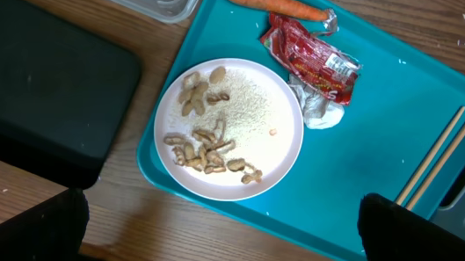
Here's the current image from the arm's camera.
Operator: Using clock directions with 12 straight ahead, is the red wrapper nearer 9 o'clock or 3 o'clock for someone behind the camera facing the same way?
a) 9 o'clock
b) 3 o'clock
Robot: b
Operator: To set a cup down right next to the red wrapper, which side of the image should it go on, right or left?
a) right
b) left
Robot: a
